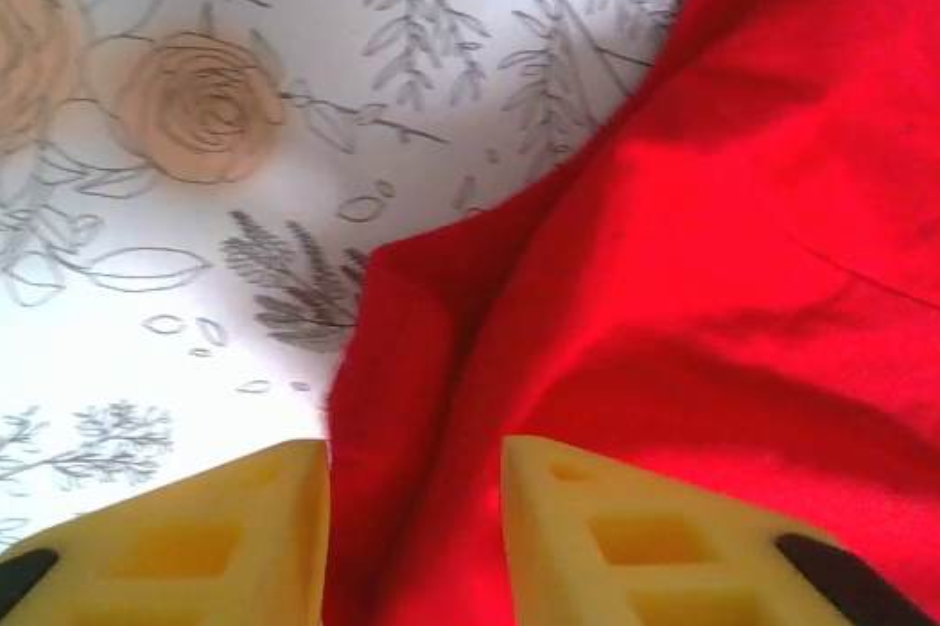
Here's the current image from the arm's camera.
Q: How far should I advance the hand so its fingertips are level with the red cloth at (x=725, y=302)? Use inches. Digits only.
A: 2.6
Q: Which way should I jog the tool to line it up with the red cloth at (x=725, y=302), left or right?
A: right
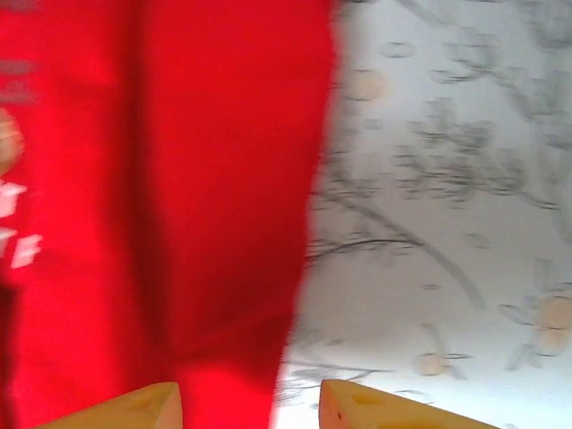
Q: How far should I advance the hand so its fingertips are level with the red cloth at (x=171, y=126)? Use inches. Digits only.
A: 1.7
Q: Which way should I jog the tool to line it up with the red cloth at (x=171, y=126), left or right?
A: left
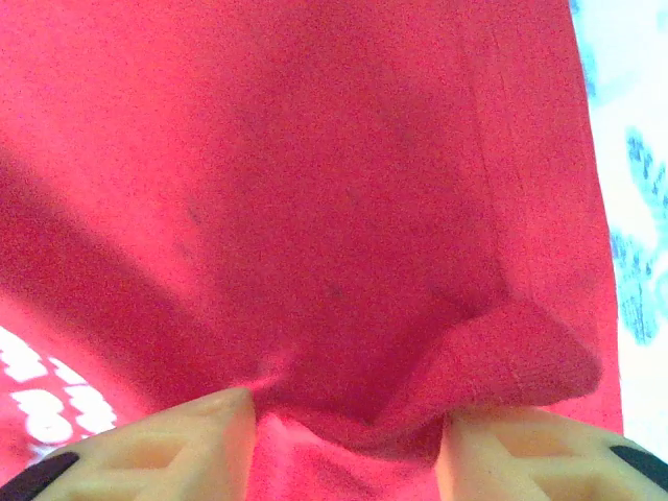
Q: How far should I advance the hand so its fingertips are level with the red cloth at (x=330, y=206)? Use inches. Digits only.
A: 0.8
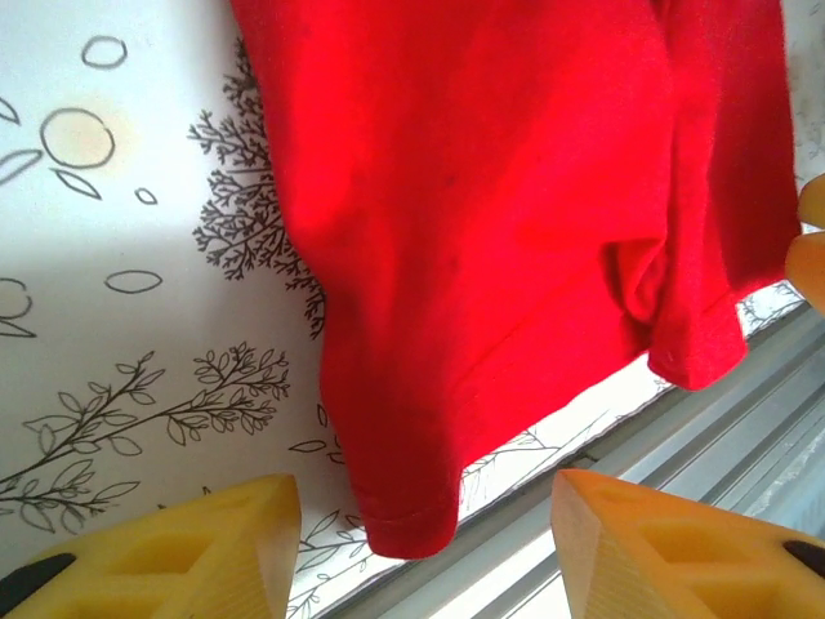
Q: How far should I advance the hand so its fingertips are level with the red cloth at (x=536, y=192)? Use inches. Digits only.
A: 1.1
